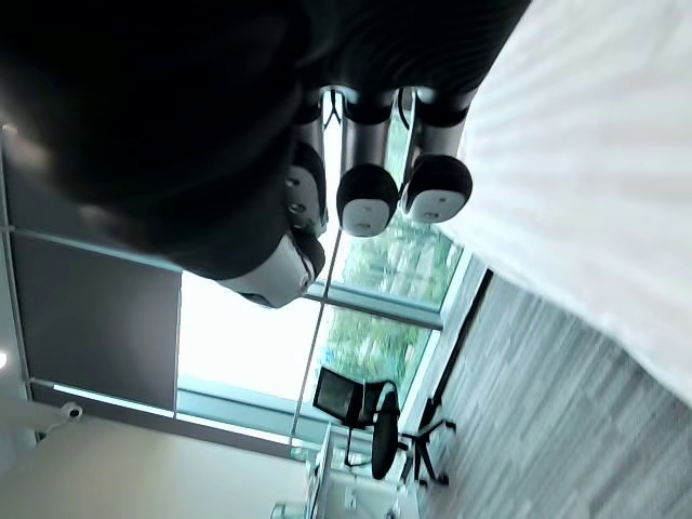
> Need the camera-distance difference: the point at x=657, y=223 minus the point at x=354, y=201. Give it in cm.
13.9
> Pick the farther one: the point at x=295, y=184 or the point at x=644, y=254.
point at x=644, y=254
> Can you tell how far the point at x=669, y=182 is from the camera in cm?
26.8
